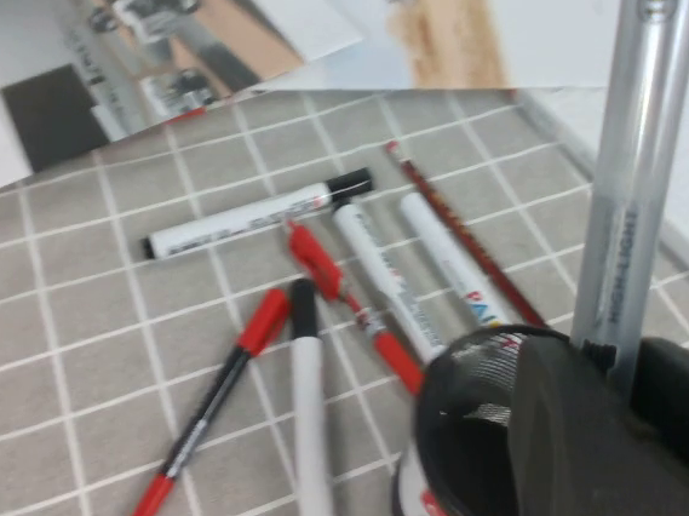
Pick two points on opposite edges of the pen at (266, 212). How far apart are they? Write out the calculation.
Actual size ≈ 14.4 cm
Endpoints: (145, 250), (371, 180)
Size in pixels = √((371 - 145)² + (250 - 180)²) = 237 px
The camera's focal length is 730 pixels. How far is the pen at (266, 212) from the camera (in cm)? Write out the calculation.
Distance from the camera = focal length · actual size / size in pixels = 730 · 14.4 / 237 = 44.4 cm
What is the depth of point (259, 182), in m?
0.466
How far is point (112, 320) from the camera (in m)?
0.407
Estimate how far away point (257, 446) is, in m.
0.370
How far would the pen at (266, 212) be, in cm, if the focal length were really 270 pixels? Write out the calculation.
Distance from the camera = focal length · actual size / size in pixels = 270 · 14.4 / 237 = 16.4 cm
